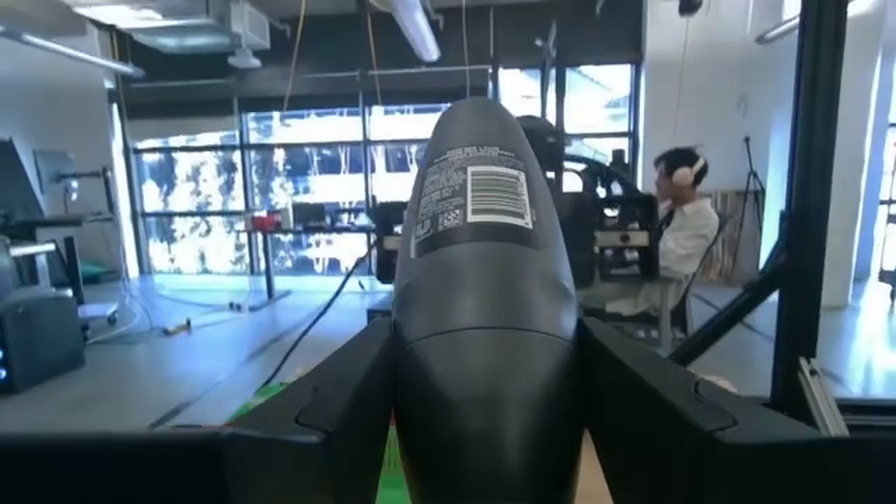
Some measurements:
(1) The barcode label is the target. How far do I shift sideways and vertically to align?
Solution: Right: 0.1 cm, up: 3.4 cm.
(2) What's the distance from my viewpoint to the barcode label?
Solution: 11.3 cm.
